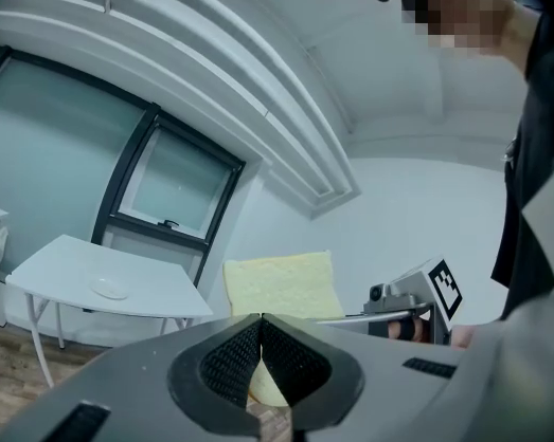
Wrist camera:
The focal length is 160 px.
(1) Tell me the distance between the camera and the surface at <181, 244>. (in feet) No need to be exact. Reply in plain English.
Solution: It's about 4 ft away.
(2) Please tell me the depth of the surface at <369, 165> as seen from the camera. (in feet) No need to be exact. Reply in plain English.
Solution: Approximately 6 ft.
(3) Camera-to-surface at <315, 97> range, in feet? No need to be exact. Reply in plain English.
Solution: 5 ft from the camera.
(4) Depth of the surface at <131, 165> from the viewer, in feet? No need to be exact. Reply in plain English.
Solution: About 3 ft.
(5) Looking at this photo, what's the depth of the surface at <284, 125>, in feet? No need to be exact. Reply in plain English.
Solution: Its depth is about 4 ft.
(6) closer to camera: the surface at <305, 177> or the surface at <263, 238>? Reply in plain English.
Solution: The surface at <263, 238> sits closer.
